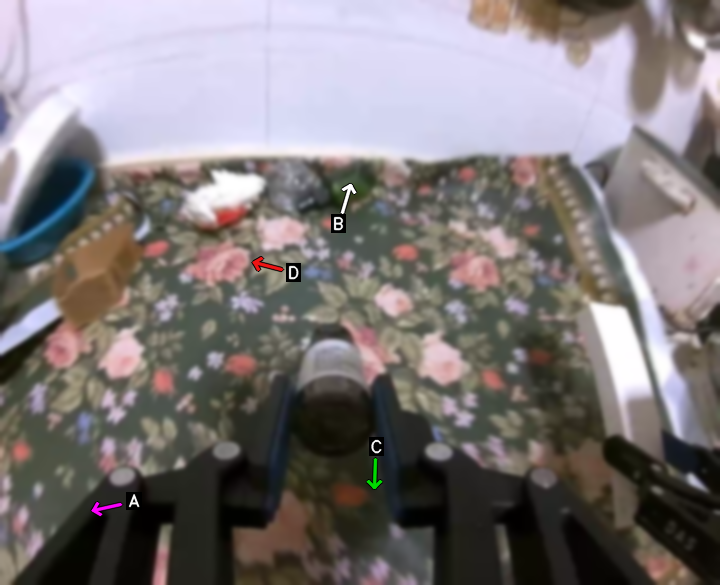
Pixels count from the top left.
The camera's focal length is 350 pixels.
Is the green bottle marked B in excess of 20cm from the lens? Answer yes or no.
yes
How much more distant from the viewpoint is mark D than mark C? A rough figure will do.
11cm farther.
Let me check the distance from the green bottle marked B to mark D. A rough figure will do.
Somewhere around 14cm.
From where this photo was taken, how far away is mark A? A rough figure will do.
Maybe 5cm.
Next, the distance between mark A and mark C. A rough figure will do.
Around 18cm, point to point.
